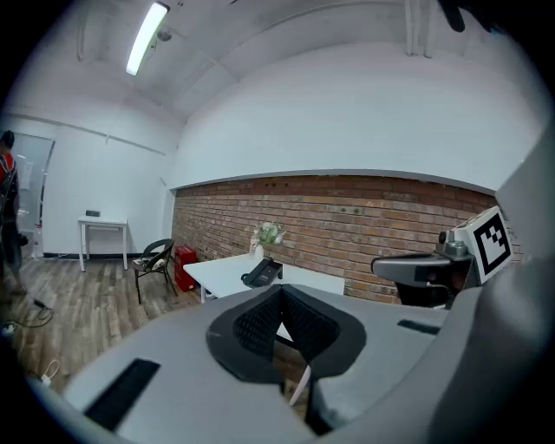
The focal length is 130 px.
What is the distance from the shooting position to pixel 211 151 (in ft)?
4.76

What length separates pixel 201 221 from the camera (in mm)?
1653

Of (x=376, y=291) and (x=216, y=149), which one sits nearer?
(x=376, y=291)

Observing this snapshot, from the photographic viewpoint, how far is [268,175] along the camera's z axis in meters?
1.04

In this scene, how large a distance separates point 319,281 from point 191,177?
204.9 centimetres

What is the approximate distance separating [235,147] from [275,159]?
56.4 centimetres

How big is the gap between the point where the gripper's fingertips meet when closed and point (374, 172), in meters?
0.84

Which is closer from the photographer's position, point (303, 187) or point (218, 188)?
point (303, 187)

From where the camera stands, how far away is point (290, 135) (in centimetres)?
90.0

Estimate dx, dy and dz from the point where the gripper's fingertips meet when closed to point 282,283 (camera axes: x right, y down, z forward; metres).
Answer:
(0.014, 0.284, 0.555)

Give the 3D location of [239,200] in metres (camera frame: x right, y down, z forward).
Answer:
(-0.391, -0.203, 1.296)

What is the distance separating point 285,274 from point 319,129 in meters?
1.01

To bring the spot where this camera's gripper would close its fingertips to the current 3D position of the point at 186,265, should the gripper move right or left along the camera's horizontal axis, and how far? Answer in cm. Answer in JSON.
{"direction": "left", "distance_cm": 54.8}

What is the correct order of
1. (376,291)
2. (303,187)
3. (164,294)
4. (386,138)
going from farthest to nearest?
(164,294)
(303,187)
(376,291)
(386,138)

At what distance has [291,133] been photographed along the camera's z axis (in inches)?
35.32

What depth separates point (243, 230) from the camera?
1241 millimetres

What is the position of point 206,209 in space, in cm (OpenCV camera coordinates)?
(-94.5, -14.9, 160.8)

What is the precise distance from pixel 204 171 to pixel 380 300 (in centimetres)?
213.2

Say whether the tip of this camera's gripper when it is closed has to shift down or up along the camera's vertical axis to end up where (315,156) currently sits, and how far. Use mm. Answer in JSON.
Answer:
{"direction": "up", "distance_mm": 477}

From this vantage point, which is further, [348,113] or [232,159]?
[232,159]

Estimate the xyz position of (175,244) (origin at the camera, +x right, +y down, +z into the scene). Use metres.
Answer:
(-1.977, 0.471, 2.131)

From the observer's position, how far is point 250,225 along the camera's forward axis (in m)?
1.20

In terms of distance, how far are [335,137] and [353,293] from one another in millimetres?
1036

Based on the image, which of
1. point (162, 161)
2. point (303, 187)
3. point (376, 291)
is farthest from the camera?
point (162, 161)

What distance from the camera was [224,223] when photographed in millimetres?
1395

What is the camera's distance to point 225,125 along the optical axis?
1.36 meters

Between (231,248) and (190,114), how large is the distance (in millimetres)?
3252
